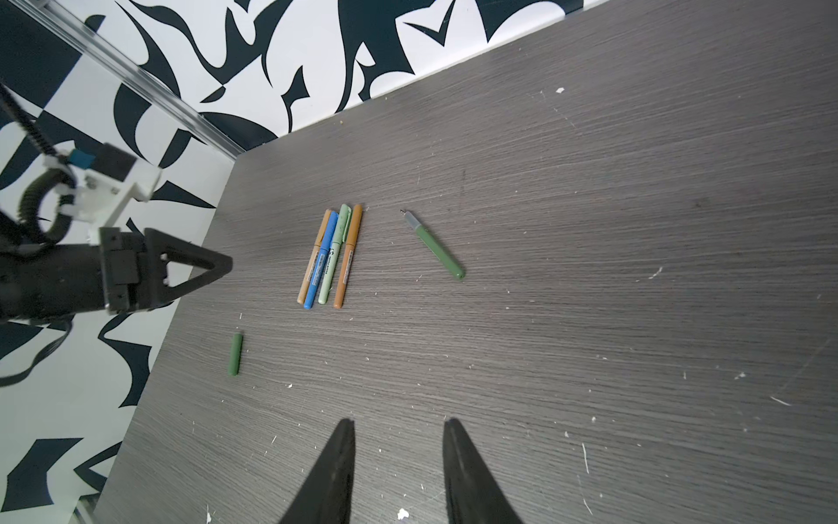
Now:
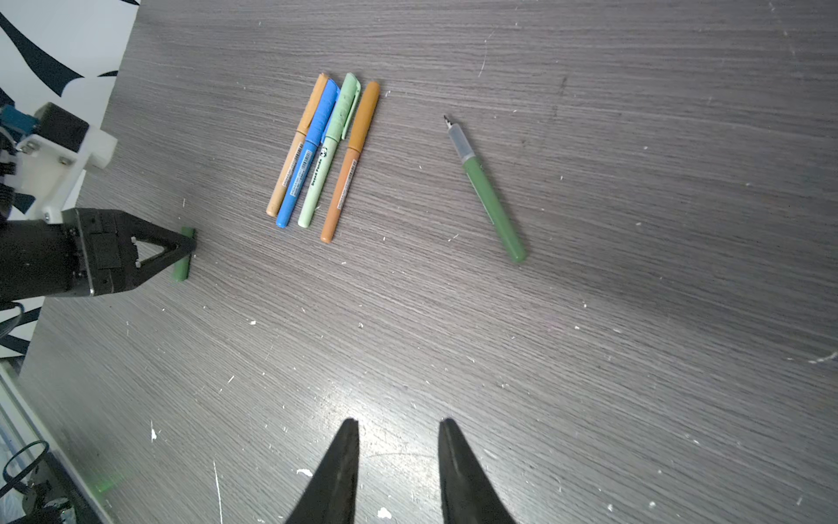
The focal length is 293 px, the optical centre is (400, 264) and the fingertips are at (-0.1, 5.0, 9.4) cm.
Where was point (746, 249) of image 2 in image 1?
[588, 226]
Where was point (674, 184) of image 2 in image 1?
[537, 205]
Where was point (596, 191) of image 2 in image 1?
[496, 223]
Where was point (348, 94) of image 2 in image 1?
[343, 215]
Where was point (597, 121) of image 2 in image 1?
[486, 186]
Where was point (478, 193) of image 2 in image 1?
[428, 246]
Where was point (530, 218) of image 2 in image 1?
[462, 250]
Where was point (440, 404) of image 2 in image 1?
[430, 398]
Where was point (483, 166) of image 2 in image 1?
[428, 229]
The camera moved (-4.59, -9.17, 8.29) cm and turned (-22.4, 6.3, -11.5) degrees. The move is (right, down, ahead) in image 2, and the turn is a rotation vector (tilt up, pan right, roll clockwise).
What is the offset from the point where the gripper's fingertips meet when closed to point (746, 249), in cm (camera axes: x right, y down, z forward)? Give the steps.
In image 1: (588, 226)
Lens distortion: small
Corrected for the turn = (588, 226) rotated by (22.4, -6.3, 11.5) degrees = (578, 144)
Shift in x = 578 - 746 = -168 px
Pixels from centre = 578 - 400 = 178 px
Depth = (focal length * move right - pixels from centre * move ahead) / shift = (293 * (-4.59) - 178 * 8.29) / (-168) = (-1344.87 - 1475.62) / (-168) = -2820.49 / (-168) = 16.8 cm
Right of the camera = (x - centre x) * depth / focal length = (746 - 400) * 16.8 / 293 = 19.8 cm
Down from the camera = (y - centre y) * depth / focal length = (249 - 264) * 16.8 / 293 = -0.9 cm
From the fingertips = (right, down, depth) - fingertips = (19.8, -0.9, 16.8) - (-0.1, 5.0, 9.4) = (19.9, -5.9, 7.4) cm
Would the fingertips close on that exact spot? no
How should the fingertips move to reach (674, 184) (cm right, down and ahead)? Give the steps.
In image 1: (537, 205)
Lens distortion: small
Corrected for the turn = (537, 205) rotated by (22.4, -6.3, 11.5) degrees = (538, 107)
Shift in x = 538 - 674 = -136 px
Pixels from centre = 538 - 400 = 138 px
Depth = (focal length * move right - pixels from centre * move ahead) / shift = (293 * (-4.59) - 138 * 8.29) / (-136) = (-1344.87 - 1144.02) / (-136) = -2488.89 / (-136) = 18.3 cm
Right of the camera ~ 17.2 cm
Down from the camera ~ -4.7 cm
From the fingertips = (right, down, depth) - fingertips = (17.2, -4.7, 18.3) - (-0.1, 5.0, 9.4) = (17.3, -9.7, 8.9) cm
Would the fingertips close on that exact spot? no
